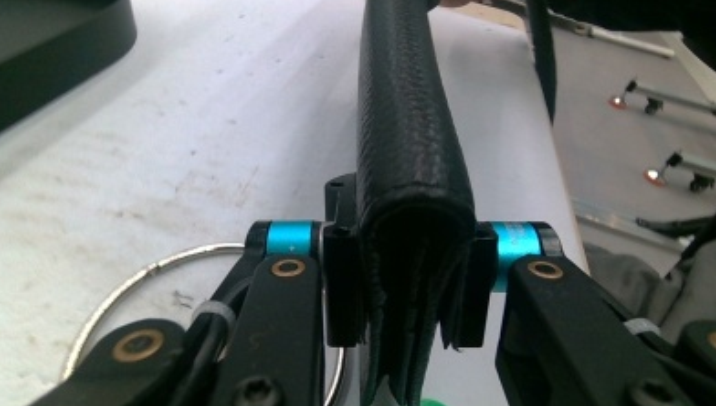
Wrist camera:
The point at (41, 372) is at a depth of 5 inches.
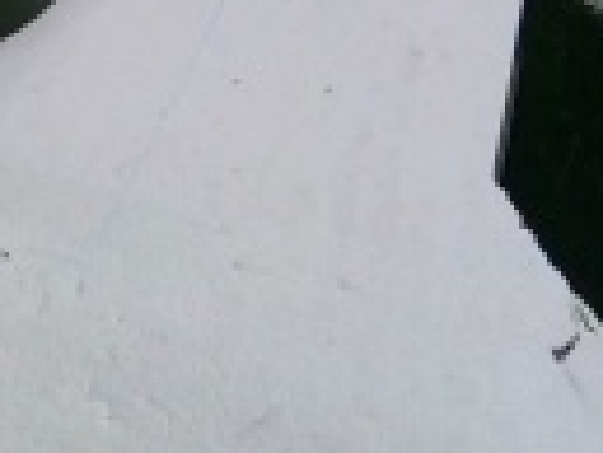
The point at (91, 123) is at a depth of 11 inches.
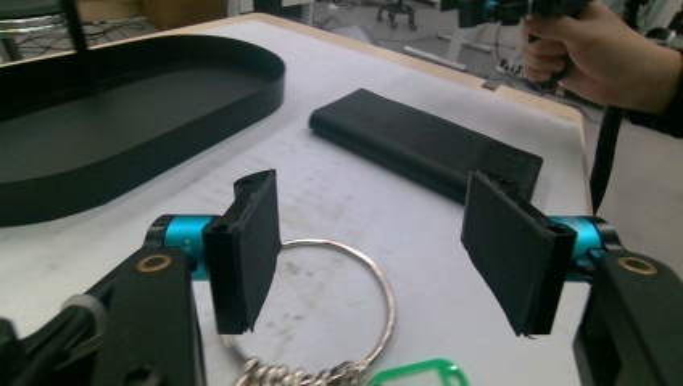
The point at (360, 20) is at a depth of 121 inches.
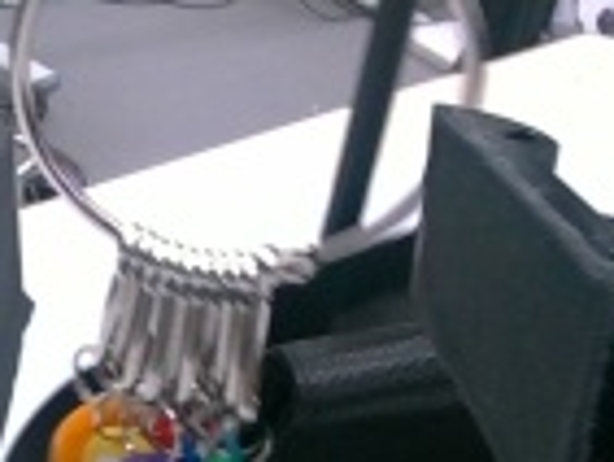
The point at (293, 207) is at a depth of 17 inches.
